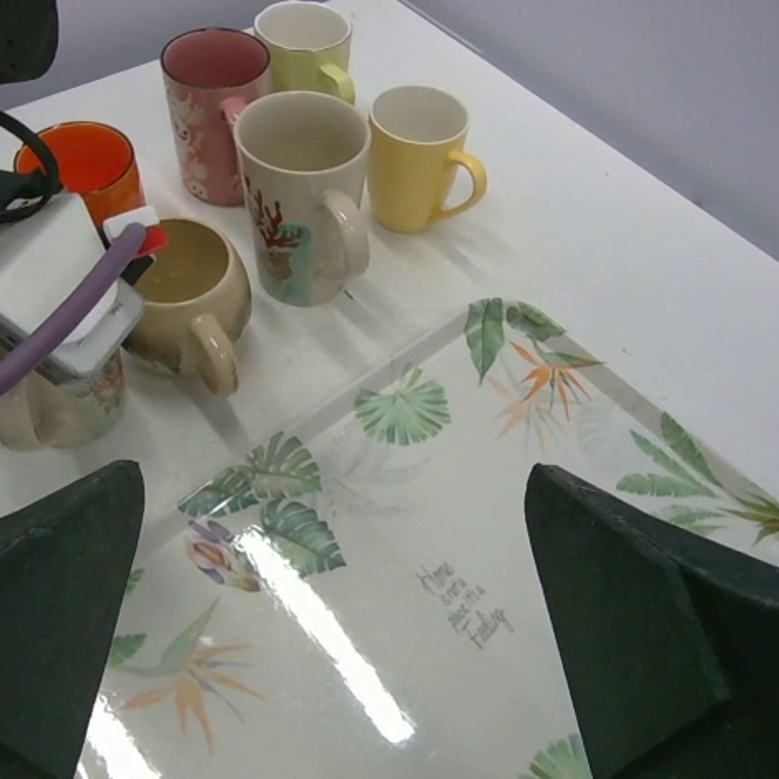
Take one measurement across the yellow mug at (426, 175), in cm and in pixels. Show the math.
True size: about 11.2 cm
Edge pixels: (426, 87), (426, 226)
Apparent size = 226 - 87 = 139 px
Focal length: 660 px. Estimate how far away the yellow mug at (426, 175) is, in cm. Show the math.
Distance = focal length * true size / apparent size = 660 * 11.2 / 139 = 53.2 cm
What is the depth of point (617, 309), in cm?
55.1
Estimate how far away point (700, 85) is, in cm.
59.4
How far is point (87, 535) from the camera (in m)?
0.116
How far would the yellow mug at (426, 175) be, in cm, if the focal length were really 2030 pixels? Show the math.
Distance = focal length * true size / apparent size = 2030 * 11.2 / 139 = 163.6 cm
